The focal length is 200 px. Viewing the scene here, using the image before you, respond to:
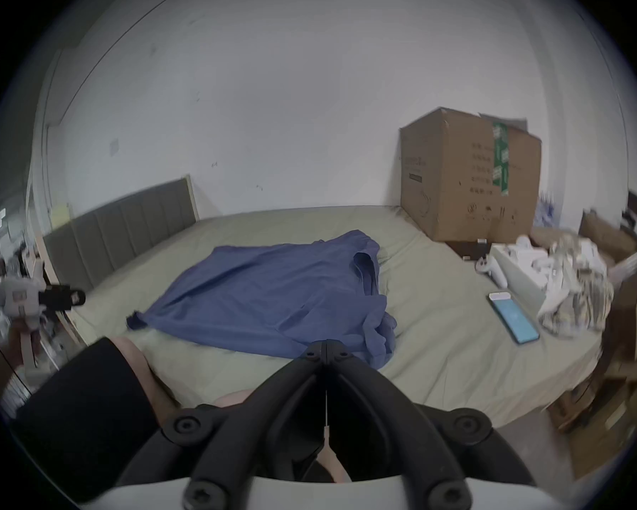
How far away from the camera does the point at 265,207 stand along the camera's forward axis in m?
1.36

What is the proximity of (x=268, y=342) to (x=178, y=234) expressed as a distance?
1.17 metres

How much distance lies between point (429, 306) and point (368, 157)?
103.7cm

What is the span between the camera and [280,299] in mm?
442

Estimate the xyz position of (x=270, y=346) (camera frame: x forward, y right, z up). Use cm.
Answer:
(32.5, -8.6, -16.0)

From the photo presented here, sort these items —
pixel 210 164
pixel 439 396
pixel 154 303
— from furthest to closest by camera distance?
pixel 210 164 > pixel 154 303 > pixel 439 396

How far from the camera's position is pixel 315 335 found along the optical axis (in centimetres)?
33.0

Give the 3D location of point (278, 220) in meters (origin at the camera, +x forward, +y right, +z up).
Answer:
(1.061, -0.213, 0.184)

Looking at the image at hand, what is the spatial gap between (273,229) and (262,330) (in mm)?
634

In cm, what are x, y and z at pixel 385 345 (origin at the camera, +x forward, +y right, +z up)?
(29.4, 10.7, -14.7)

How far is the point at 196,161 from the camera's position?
125.0cm

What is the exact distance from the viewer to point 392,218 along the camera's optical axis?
38.05 inches

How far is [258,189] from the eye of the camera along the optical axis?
1304 mm

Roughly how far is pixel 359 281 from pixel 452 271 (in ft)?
0.95

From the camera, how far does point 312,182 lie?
4.094ft

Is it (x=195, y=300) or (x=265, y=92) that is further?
(x=265, y=92)

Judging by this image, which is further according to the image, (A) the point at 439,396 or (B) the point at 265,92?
(B) the point at 265,92

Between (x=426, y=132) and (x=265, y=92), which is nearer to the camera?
(x=426, y=132)

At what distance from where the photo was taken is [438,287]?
440 mm

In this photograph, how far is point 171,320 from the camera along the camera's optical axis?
0.36 metres

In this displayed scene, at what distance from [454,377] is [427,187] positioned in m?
0.73

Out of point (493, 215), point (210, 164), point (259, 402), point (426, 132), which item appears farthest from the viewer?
point (210, 164)

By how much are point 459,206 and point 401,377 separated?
2.135 feet
